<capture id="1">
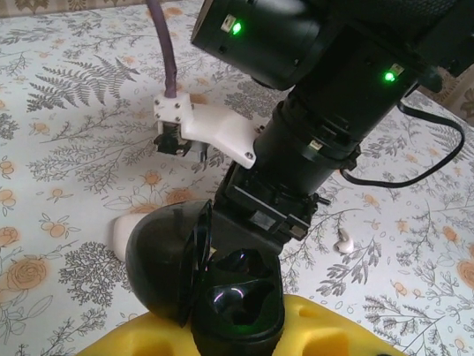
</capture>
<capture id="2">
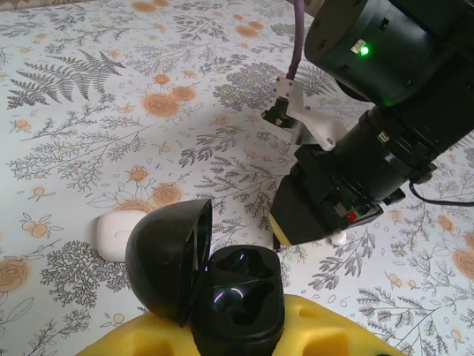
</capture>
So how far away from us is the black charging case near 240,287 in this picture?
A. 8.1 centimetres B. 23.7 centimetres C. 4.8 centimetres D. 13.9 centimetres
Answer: A
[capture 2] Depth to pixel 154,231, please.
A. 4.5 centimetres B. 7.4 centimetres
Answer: B
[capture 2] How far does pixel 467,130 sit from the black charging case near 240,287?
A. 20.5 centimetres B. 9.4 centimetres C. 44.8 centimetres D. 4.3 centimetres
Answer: A
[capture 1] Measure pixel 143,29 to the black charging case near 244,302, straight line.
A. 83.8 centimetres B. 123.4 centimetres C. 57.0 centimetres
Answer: C
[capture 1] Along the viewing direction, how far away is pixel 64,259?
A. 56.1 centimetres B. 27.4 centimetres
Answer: B
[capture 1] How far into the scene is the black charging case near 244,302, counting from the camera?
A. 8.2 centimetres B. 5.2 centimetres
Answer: A
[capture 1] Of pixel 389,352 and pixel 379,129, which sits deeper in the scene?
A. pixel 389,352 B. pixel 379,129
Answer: B
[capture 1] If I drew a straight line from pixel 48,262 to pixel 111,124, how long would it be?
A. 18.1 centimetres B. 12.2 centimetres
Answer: A
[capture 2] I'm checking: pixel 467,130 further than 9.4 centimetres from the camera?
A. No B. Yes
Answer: B
